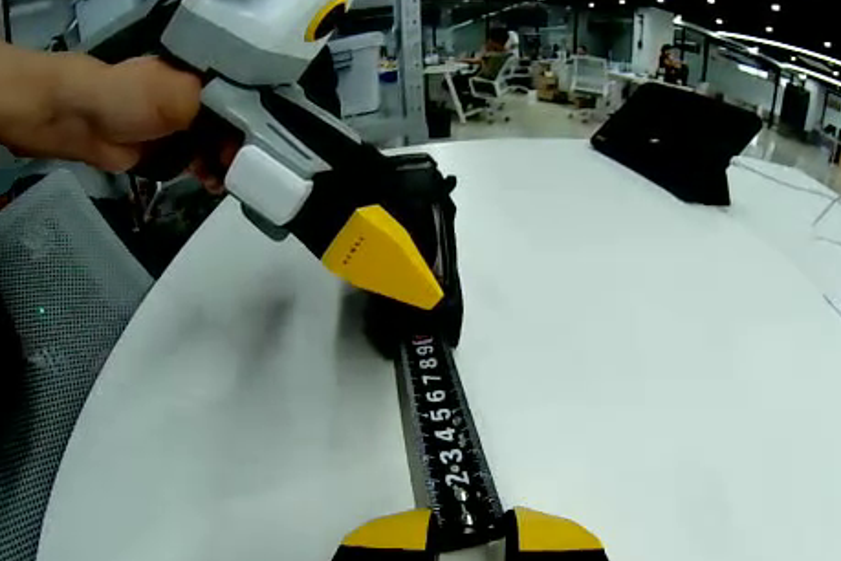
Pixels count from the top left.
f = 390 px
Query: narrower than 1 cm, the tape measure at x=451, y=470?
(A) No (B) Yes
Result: A
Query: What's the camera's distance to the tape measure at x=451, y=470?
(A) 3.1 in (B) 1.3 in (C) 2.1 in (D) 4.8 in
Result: D
